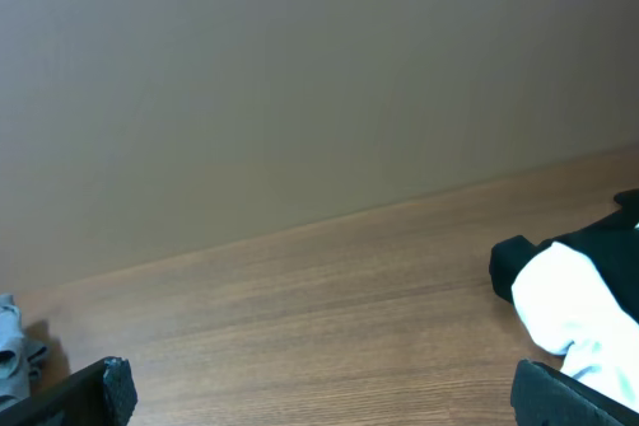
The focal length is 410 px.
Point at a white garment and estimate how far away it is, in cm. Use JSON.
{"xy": [579, 326], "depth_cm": 28.3}
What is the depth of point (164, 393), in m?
0.40
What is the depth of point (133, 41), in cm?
54.2
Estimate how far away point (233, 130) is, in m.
0.59
